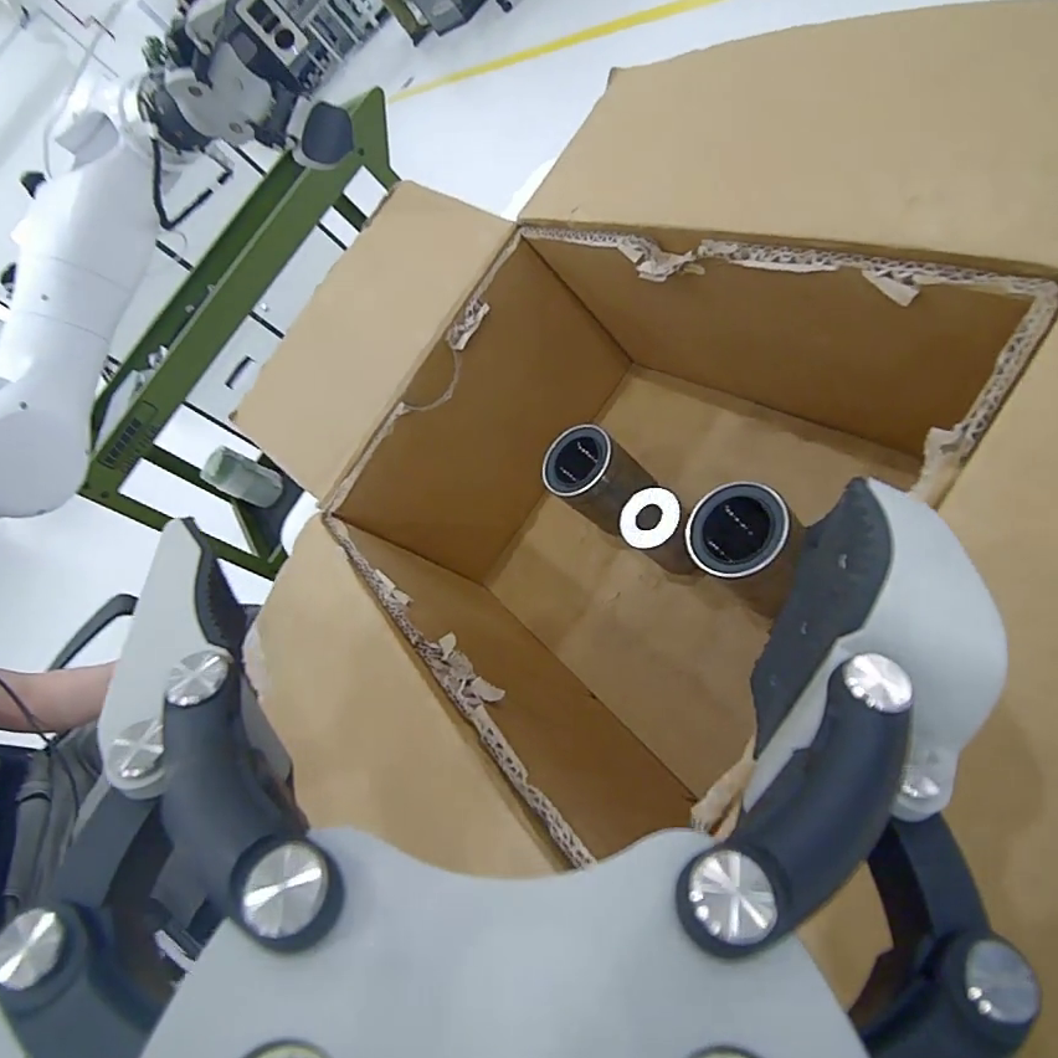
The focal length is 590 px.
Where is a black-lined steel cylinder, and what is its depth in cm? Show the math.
Location: (743, 534)
Opposite edges: (721, 580), (782, 499)
Size in the image = √((782 − 721)² + (580 − 499)²) = 101 px
True size ≈ 4.9 cm
Distance = focal length × true size / size in the image = 590 × 4.9 / 101 = 28.6 cm
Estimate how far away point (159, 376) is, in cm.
78.1
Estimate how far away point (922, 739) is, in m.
0.074
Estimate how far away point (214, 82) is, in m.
0.416
